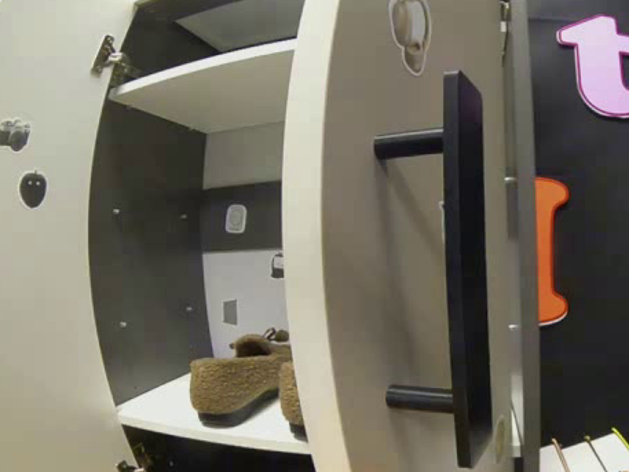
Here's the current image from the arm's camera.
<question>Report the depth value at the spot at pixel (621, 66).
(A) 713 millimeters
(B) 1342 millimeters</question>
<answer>A</answer>
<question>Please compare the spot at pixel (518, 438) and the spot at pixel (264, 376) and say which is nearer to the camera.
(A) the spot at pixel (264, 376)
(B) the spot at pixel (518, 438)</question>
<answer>B</answer>
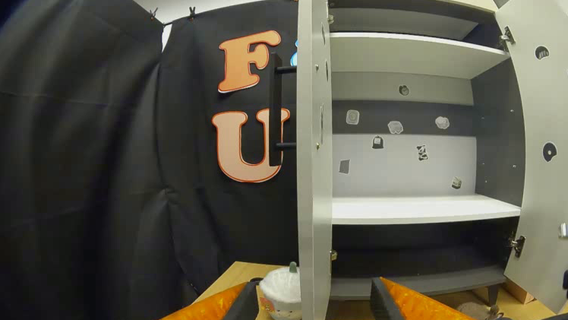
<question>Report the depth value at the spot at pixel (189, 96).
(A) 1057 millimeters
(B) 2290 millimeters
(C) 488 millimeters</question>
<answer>A</answer>
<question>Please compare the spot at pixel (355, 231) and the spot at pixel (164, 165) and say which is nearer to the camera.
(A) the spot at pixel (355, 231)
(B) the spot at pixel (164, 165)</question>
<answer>A</answer>
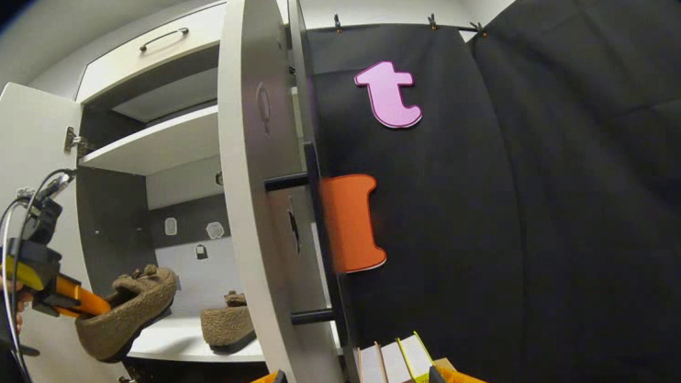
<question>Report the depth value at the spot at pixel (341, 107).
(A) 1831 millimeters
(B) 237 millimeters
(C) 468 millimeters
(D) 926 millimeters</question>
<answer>D</answer>
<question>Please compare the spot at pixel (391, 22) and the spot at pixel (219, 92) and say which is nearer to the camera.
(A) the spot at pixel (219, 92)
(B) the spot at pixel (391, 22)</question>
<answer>A</answer>
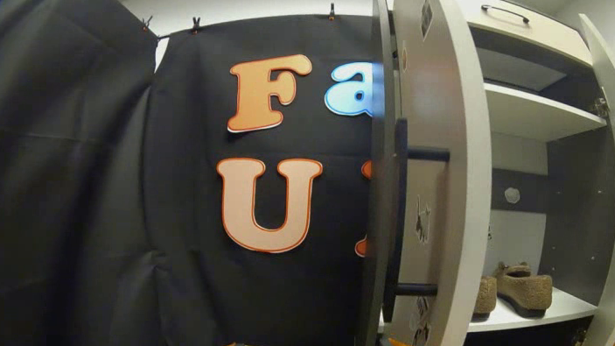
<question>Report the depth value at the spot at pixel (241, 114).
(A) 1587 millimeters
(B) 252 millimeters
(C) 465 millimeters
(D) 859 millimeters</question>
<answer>D</answer>
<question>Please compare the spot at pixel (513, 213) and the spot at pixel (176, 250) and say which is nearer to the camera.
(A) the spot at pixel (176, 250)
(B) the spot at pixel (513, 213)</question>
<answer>B</answer>
